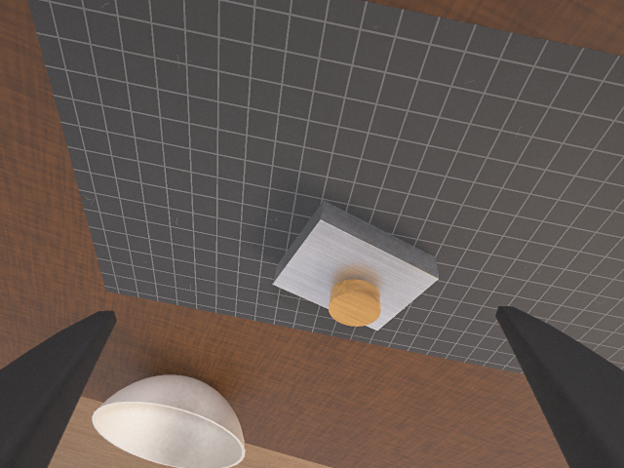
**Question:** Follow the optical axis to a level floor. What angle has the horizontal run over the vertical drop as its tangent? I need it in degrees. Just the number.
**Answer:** 42

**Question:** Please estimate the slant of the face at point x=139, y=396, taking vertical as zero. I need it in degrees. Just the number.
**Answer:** 19

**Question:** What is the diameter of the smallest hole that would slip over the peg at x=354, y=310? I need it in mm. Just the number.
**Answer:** 34

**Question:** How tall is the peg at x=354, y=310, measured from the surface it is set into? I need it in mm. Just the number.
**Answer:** 12

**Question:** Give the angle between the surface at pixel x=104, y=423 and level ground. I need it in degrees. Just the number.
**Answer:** 70

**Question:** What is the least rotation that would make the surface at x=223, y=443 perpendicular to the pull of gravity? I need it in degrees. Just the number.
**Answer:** 58

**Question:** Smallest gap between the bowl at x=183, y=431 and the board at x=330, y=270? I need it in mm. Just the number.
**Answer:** 164

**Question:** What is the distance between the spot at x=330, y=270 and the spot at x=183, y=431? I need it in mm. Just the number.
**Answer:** 325

